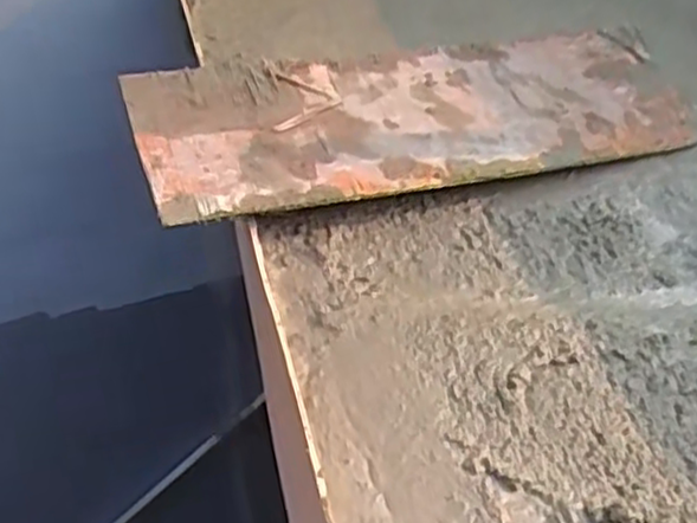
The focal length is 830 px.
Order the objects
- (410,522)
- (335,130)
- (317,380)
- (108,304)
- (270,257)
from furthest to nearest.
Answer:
(108,304)
(335,130)
(270,257)
(317,380)
(410,522)

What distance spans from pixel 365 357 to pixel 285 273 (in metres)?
0.166

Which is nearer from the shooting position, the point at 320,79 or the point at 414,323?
the point at 414,323

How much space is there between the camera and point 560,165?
3.650ft

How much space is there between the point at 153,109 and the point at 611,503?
766 mm

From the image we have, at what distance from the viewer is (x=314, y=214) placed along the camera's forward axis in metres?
1.047

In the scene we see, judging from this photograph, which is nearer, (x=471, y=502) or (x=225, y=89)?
(x=471, y=502)

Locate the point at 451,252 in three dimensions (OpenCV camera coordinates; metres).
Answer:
(0.129, -0.011, 1.043)

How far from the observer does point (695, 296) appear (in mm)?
1027

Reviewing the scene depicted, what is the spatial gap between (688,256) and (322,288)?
479 millimetres

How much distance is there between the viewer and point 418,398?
853 millimetres

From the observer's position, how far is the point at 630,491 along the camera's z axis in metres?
0.781

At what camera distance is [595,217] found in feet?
3.577

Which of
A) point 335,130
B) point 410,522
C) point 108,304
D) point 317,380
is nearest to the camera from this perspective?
point 410,522

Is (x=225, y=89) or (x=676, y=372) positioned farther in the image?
(x=225, y=89)

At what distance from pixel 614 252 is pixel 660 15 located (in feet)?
2.160

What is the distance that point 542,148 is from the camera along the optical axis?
1.103 metres

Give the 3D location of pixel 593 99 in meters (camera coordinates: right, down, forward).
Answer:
(0.371, -0.245, 1.262)

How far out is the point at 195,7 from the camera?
147.3 centimetres

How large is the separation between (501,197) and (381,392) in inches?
14.59

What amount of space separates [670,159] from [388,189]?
0.420m

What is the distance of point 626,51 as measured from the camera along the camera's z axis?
4.528 ft

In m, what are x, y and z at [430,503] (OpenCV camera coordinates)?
(0.076, 0.224, 0.767)
